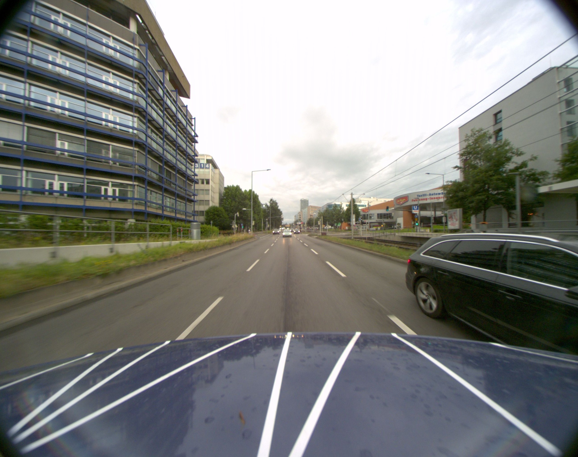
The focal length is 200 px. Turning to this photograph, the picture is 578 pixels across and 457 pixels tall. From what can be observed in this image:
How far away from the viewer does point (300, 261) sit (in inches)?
413

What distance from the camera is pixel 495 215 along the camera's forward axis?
3559 centimetres

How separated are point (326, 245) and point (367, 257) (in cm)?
847

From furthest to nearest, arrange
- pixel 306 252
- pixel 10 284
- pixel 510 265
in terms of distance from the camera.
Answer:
pixel 306 252 > pixel 10 284 > pixel 510 265

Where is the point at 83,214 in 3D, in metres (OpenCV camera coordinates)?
(-19.37, -1.55, 19.05)

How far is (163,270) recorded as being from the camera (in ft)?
27.9

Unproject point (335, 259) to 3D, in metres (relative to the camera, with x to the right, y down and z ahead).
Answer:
(2.46, 1.52, 10.88)

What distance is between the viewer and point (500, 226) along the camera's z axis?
34480 mm

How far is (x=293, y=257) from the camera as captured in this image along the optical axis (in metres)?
12.0

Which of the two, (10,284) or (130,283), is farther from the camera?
(130,283)

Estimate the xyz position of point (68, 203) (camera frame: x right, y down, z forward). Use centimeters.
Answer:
(-2072, -253, 1894)

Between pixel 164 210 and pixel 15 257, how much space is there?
2499 centimetres

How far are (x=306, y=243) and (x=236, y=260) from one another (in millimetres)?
11676

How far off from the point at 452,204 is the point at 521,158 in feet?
38.2

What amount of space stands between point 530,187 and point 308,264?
33051 mm

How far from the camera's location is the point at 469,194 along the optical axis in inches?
1087

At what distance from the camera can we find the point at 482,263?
345 cm

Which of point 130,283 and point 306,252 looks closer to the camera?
point 130,283

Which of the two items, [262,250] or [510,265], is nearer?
[510,265]

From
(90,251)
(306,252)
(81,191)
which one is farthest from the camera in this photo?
(81,191)

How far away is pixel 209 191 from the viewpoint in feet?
208

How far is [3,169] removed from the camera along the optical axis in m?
16.6

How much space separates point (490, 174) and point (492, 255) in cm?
3191
